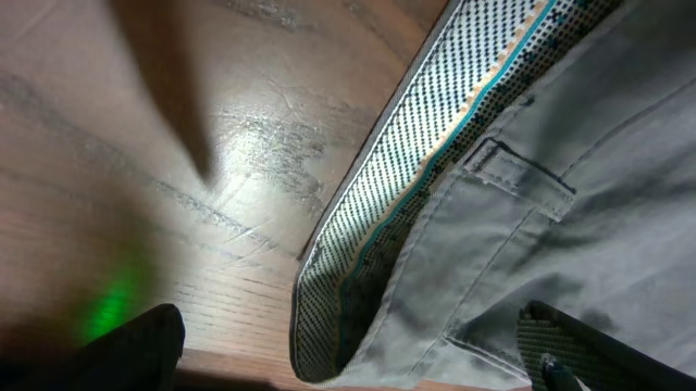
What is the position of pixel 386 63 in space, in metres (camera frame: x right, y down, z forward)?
(0.009, -0.035, 0.093)

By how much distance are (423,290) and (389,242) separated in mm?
24

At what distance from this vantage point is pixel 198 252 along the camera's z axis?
13.0 centimetres

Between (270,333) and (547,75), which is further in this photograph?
(270,333)

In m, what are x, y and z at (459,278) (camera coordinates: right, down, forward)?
(0.039, 0.029, 0.126)

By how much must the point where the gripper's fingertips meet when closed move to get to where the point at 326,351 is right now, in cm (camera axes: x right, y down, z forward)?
(-0.8, 2.4, 3.6)

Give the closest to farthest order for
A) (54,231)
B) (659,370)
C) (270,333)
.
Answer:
(659,370) < (54,231) < (270,333)

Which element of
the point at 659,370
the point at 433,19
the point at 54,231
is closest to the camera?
the point at 659,370

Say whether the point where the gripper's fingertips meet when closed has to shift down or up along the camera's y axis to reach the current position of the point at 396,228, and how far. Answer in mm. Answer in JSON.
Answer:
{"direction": "up", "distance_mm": 22}

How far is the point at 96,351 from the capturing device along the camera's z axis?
0.221 ft

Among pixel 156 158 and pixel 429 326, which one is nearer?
pixel 156 158

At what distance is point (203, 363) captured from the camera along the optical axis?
186 millimetres

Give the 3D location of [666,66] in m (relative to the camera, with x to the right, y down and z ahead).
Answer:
(0.092, -0.038, 0.102)

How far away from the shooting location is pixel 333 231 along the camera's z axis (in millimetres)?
131

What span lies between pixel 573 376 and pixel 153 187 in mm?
120

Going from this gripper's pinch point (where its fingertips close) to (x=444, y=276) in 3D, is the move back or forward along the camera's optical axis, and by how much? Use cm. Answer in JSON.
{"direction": "forward", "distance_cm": 2.7}

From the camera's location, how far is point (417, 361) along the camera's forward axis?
0.426 feet

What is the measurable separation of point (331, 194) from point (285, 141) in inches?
1.01

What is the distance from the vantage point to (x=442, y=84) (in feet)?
0.322

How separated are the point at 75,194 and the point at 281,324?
4.01 inches

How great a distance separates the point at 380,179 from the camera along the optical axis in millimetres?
118

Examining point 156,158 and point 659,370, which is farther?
point 156,158

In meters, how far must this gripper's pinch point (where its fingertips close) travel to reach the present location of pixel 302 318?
0.043

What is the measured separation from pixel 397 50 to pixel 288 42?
1.09 inches

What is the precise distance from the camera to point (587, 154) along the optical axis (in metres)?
0.120

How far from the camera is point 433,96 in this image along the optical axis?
10.0 cm

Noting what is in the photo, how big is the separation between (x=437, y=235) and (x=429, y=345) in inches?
1.70
